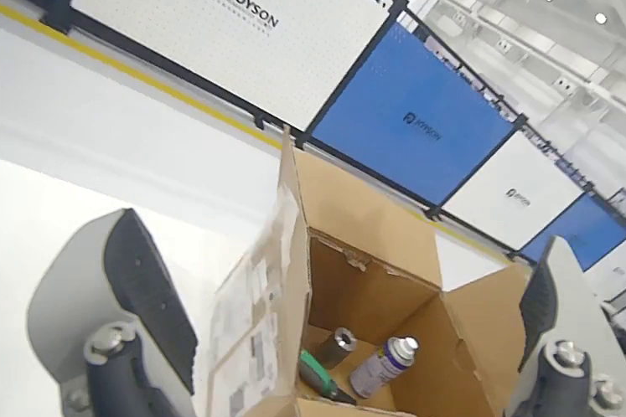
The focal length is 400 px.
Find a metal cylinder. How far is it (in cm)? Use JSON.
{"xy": [341, 341], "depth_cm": 55.0}
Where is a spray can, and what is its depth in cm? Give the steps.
Pixel: (397, 353)
Edges: (355, 392), (415, 339)
Apparent size = sqrt((415 - 355)^2 + (392 - 339)^2) = 80 px
Actual size: about 10.8 cm
Depth = focal length * actual size / apparent size = 400 * 10.8 / 80 = 54.0 cm
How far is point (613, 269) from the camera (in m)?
5.113
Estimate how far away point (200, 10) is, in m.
2.158
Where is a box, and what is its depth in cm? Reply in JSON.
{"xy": [341, 255], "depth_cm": 53.2}
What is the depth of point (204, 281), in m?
0.554
